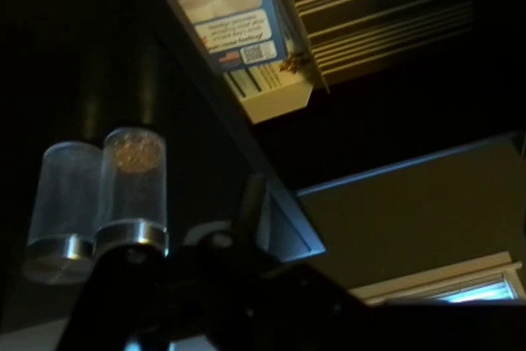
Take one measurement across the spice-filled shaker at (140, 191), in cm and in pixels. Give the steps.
Real size ≈ 4.1 cm
Endpoints: (102, 191), (166, 191)
Apparent size = 166 − 102 = 64 px
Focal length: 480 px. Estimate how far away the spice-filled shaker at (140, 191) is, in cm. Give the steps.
Distance = focal length × real size / apparent size = 480 × 4.1 / 64 = 30.7 cm
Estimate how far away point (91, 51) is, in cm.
28.4
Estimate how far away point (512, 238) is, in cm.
185.0
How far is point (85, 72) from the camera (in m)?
0.296
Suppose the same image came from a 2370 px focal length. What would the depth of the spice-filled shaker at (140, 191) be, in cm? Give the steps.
Distance = focal length × real size / apparent size = 2370 × 4.1 / 64 = 151.8 cm
